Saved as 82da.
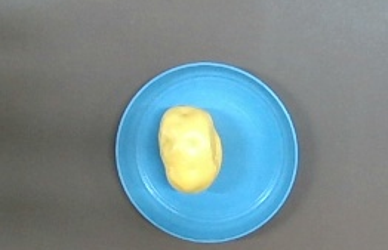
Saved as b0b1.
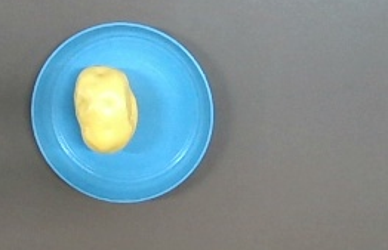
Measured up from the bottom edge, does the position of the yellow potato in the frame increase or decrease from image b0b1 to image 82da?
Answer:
decrease
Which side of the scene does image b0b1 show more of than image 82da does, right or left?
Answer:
right
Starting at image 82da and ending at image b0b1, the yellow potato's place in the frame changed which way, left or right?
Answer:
left
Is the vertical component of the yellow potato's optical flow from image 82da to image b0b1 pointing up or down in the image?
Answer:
up
